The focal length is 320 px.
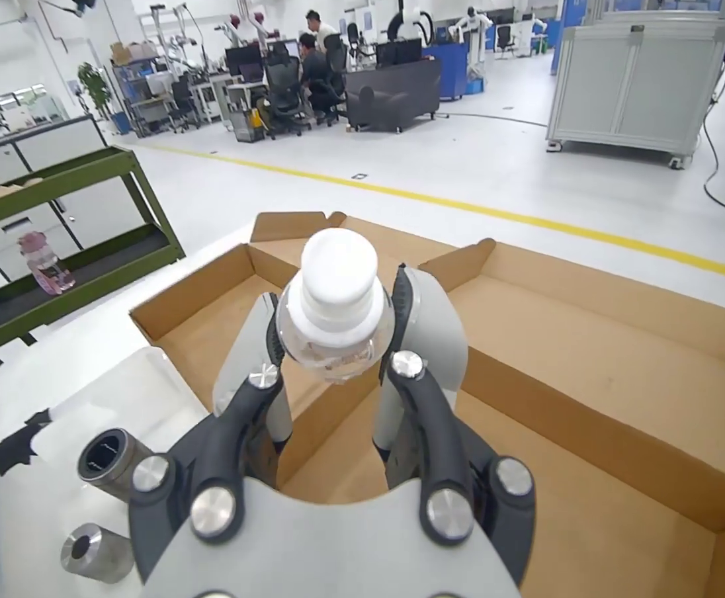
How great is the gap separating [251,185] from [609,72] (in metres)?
2.593

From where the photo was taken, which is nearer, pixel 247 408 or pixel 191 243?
pixel 247 408

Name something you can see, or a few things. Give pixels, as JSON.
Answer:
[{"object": "clear tray", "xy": [100, 380]}]

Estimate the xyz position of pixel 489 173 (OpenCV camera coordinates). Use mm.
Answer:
(860, -863, 2155)

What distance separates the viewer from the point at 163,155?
3.997 meters

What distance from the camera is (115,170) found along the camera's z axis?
85.0 cm

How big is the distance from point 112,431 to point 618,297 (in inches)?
23.20

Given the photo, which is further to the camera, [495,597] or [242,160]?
[242,160]

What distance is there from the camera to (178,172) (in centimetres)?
327.0

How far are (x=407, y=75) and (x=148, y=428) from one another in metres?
3.469

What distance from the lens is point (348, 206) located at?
206.1 cm

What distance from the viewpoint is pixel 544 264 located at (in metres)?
0.449

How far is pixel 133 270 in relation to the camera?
0.974 meters

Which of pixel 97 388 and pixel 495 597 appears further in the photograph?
pixel 97 388

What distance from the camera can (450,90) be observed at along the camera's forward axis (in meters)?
3.711

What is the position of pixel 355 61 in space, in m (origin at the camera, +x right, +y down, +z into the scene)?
(-0.097, -2.902, 3.686)

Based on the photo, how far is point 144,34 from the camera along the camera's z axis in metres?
4.518

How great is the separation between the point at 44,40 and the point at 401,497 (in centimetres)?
718.8
